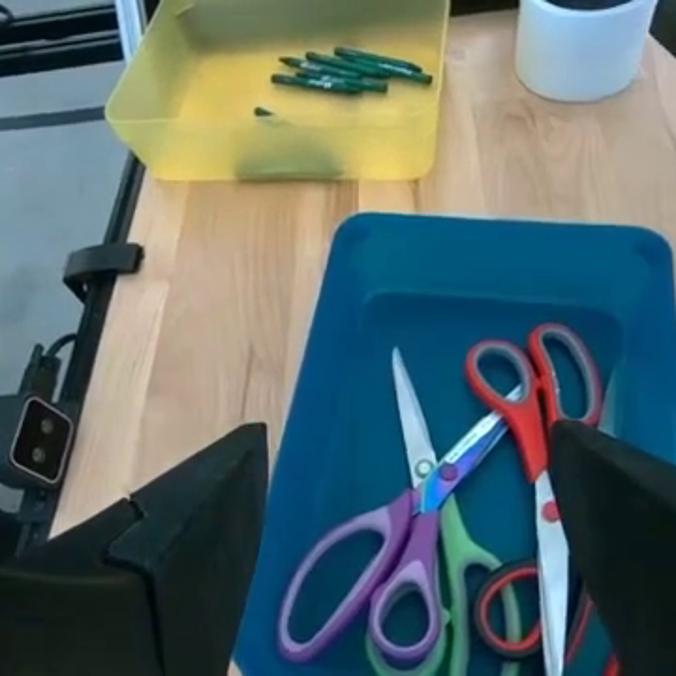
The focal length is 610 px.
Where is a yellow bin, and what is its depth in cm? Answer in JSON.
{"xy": [192, 87], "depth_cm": 55.0}
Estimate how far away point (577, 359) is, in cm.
35.1
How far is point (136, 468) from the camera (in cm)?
36.9
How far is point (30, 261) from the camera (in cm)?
165.6
